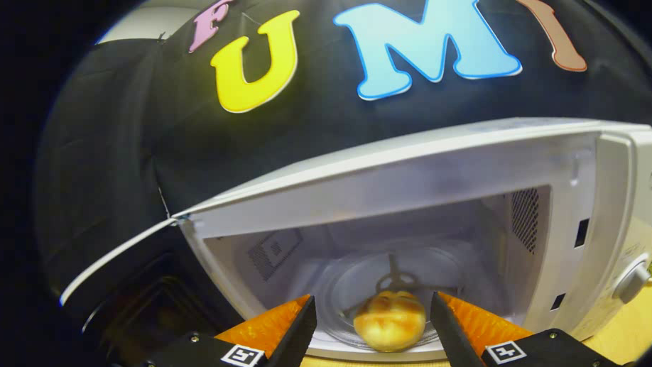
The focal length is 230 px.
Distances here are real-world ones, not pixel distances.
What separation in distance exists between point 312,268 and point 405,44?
516mm

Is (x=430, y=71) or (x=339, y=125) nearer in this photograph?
(x=430, y=71)

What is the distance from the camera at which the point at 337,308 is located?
0.242m

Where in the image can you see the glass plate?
(346, 292)

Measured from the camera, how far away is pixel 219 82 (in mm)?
585

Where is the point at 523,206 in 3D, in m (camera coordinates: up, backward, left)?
(-0.015, -0.118, -0.135)

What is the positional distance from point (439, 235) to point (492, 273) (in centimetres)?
12.4

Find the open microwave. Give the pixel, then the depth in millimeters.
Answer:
(573,184), 66 millimeters

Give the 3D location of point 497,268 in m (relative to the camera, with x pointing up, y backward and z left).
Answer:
(-0.104, -0.186, -0.183)

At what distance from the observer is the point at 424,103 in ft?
1.339

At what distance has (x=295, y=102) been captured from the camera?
0.518m

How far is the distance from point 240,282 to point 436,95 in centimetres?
47.1

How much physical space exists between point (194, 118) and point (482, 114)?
780 mm

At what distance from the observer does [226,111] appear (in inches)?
23.26

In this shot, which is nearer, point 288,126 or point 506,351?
point 506,351

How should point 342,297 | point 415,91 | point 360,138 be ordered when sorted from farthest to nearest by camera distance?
point 360,138 > point 415,91 > point 342,297

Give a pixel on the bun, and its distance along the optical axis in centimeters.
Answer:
[390,321], 15.6 centimeters

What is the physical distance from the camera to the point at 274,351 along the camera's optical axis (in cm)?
7.4

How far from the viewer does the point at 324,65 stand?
0.473 meters

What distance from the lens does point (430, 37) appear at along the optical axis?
355 millimetres
